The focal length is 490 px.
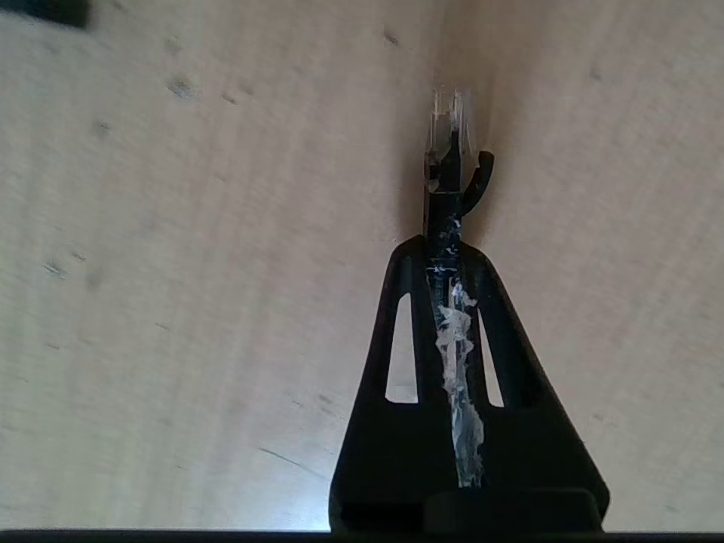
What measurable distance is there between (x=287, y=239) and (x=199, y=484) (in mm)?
92

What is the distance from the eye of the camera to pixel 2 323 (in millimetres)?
146

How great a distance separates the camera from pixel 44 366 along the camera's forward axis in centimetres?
15.1

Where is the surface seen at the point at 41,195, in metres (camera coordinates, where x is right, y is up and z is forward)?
(-0.083, 0.020, 0.133)

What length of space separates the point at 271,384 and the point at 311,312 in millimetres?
27

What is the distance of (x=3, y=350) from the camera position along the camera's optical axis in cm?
14.9

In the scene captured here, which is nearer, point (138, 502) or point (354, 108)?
point (354, 108)

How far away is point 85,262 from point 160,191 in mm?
31

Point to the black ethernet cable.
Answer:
[443,204]

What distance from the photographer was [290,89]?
120mm

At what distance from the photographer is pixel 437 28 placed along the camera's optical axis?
113mm

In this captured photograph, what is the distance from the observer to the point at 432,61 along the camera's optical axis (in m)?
0.115

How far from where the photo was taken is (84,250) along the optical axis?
0.137 metres

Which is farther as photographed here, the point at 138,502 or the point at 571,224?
the point at 138,502

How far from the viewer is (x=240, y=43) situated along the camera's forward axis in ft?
0.383

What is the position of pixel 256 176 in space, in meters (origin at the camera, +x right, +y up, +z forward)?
(-0.027, 0.024, 0.128)

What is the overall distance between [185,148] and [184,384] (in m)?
0.070
